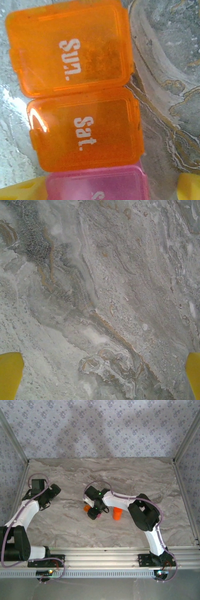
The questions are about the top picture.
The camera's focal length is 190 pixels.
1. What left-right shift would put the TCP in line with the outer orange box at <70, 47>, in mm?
left 16 mm
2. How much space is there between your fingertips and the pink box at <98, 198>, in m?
0.023 m
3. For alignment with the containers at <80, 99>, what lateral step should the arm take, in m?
left 0.013 m
